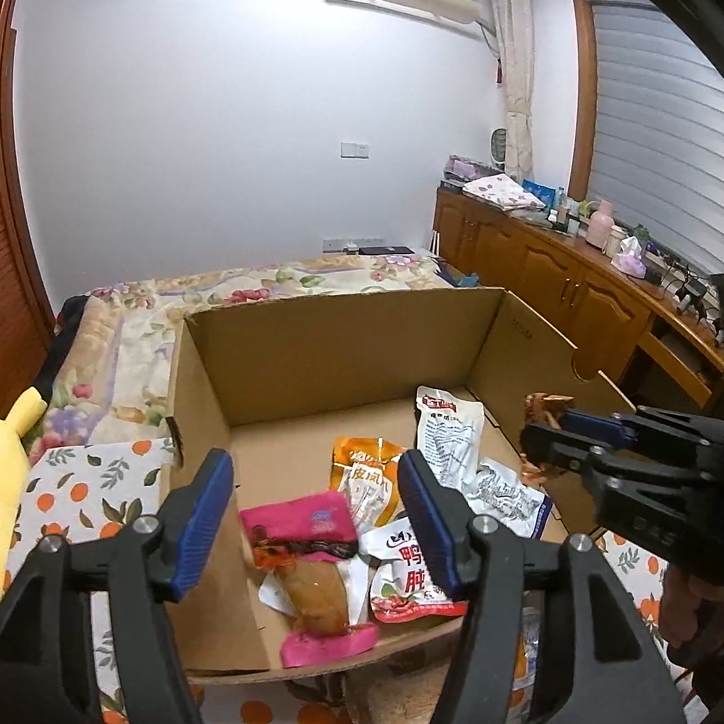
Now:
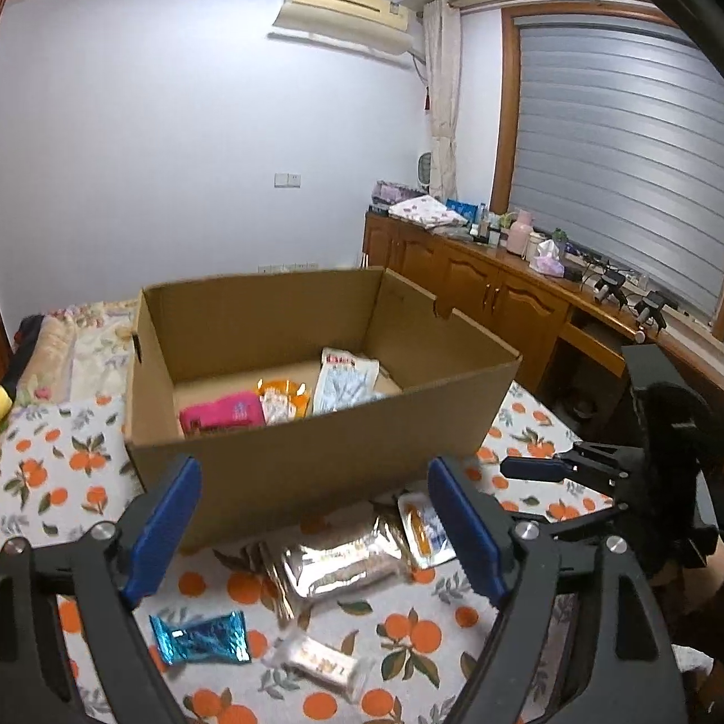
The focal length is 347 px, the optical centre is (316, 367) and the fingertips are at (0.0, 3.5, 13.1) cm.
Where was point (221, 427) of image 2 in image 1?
[297, 543]
